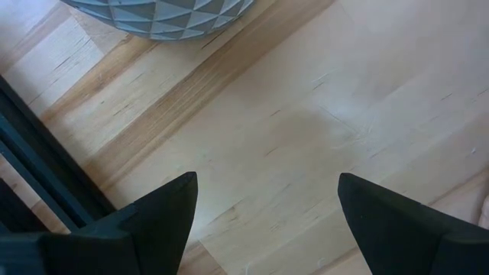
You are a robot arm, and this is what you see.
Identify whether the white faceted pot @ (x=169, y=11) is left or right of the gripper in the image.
left
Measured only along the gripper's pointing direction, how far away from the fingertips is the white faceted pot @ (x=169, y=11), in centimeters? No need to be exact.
2 centimeters
